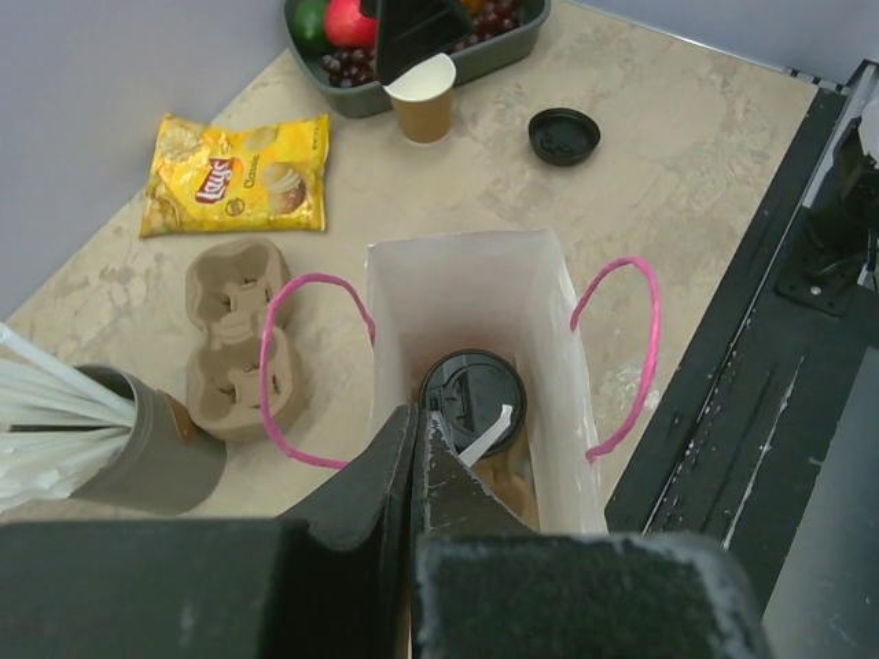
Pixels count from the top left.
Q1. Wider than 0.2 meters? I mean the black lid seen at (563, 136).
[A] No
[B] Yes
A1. [A]

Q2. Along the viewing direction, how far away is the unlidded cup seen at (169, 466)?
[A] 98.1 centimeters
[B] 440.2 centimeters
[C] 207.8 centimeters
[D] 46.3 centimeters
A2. [D]

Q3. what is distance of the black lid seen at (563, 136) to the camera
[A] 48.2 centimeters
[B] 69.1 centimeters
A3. [B]

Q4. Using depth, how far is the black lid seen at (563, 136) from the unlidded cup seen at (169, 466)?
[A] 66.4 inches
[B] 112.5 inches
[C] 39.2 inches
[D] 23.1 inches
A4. [D]

